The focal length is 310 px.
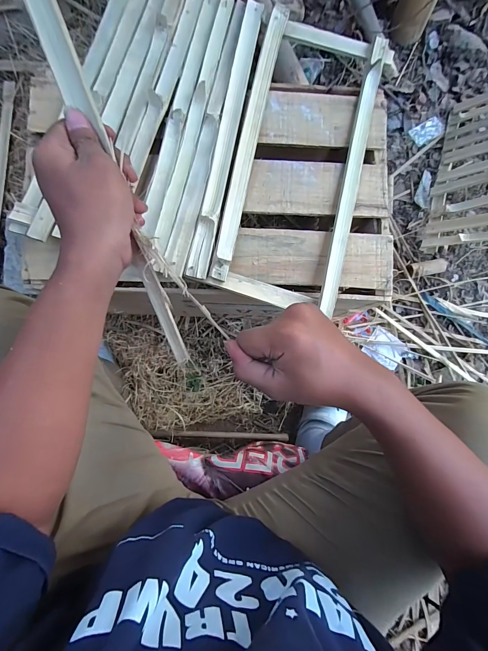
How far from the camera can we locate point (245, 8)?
517mm

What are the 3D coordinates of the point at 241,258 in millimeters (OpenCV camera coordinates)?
(-5, -108, 492)

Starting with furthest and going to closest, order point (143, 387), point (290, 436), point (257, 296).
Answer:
point (290, 436) > point (143, 387) > point (257, 296)

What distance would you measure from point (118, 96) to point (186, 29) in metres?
0.172

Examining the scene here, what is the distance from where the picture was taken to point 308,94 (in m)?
0.522

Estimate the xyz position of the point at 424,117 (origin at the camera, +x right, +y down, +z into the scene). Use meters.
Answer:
(0.533, -0.613, 0.903)

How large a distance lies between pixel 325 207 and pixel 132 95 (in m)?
0.359

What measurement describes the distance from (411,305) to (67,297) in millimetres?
859

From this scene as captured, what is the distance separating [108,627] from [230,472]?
0.376 meters

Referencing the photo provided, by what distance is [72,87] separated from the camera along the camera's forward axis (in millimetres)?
249

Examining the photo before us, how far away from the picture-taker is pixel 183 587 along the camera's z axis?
0.252 metres

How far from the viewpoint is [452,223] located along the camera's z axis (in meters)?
0.779

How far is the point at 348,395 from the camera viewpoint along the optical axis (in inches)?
9.50

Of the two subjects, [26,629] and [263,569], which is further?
[263,569]

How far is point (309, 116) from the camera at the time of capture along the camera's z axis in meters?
0.517

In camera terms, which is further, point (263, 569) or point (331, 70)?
point (331, 70)

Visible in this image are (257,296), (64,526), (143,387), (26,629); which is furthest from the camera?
(143,387)

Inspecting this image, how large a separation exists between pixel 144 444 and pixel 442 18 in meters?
1.370

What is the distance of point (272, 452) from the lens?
0.589m

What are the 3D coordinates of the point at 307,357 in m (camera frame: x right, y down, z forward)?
(0.048, 0.024, 0.232)

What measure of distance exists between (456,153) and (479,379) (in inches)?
24.88

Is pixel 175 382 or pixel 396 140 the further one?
pixel 396 140

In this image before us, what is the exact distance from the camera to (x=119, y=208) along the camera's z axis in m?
0.250
